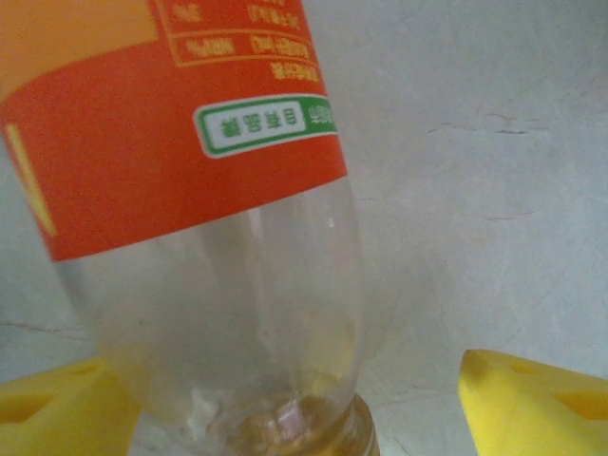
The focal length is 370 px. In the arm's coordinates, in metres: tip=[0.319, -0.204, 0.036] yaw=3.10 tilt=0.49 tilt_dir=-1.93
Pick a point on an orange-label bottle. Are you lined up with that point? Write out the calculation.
Orange-label bottle: pixel (204, 190)
Going straight down, the gripper lands at: (292, 350)
Gap right in the picture ≈ -0.020 m
Gap up in the picture ≈ 0.040 m
Picture right, in the arm's axes = (cos(yaw), sin(yaw)) = (cos(3.10), sin(3.10)) = (-0.999, 0.042)
Picture up, in the arm's axes = (-sin(yaw), cos(yaw)) = (-0.042, -0.999)
Move = gap right × picture right + gap up × picture up = -0.020 × (-0.999, 0.042) + 0.040 × (-0.042, -0.999) = (0.018, -0.041) m
Target = tip + move = (0.319, -0.204) + (0.018, -0.041) = (0.337, -0.245) m
Length of the move = √(0.018² + (-0.041)²) = 0.045 m
Lined up (within 0.02 m)? 0.045 ≥ 0.02, so no
